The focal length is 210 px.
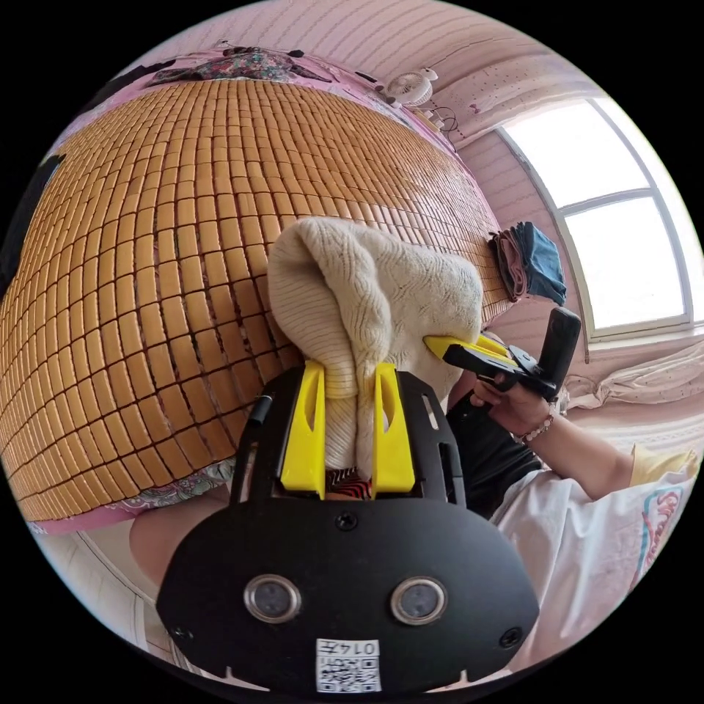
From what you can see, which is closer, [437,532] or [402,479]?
[437,532]

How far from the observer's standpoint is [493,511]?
0.908ft

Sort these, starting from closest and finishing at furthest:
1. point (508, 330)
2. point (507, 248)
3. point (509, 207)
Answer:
point (507, 248) < point (509, 207) < point (508, 330)

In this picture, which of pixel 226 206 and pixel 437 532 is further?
pixel 226 206

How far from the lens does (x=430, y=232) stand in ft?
1.489

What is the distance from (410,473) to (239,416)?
202 mm

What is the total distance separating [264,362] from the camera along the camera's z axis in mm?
220

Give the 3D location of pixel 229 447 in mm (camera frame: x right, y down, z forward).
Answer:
(-138, 99, 191)

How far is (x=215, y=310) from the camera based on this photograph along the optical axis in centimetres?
19.6

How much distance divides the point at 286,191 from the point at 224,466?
15.67 inches

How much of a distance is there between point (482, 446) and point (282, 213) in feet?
1.863

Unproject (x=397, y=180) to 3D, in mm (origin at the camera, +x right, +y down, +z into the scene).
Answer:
(114, -471, 420)

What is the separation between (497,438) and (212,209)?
652 millimetres

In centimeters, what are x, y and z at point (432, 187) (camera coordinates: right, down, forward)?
(26.6, -58.9, 53.5)

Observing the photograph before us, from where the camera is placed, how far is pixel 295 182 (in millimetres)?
256

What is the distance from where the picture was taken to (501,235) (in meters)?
0.670

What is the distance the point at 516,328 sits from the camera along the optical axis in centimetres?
166.8

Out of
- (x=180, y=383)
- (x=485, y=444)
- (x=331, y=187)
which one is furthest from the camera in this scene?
(x=485, y=444)

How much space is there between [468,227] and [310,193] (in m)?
0.671

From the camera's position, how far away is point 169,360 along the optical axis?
16.4 cm

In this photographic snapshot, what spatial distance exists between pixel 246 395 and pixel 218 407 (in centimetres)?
3.3

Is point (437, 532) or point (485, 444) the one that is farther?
point (485, 444)

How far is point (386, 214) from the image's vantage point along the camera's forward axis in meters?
0.363
